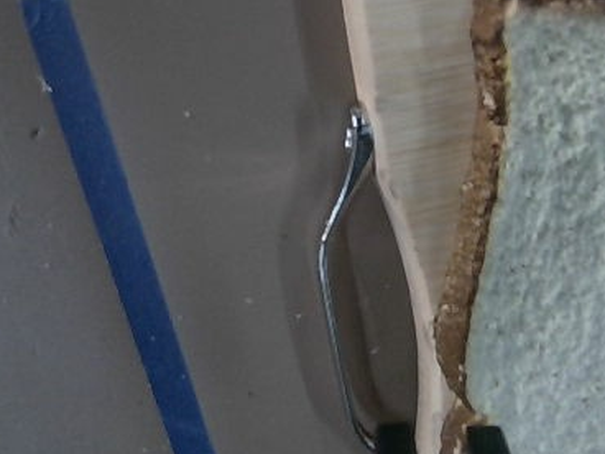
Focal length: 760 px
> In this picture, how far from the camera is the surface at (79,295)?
192 millimetres
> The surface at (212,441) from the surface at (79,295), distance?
53 millimetres
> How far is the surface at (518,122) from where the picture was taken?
157 millimetres
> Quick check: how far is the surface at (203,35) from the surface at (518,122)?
73 millimetres
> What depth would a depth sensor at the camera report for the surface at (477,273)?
168 millimetres
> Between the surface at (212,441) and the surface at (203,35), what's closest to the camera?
The surface at (203,35)
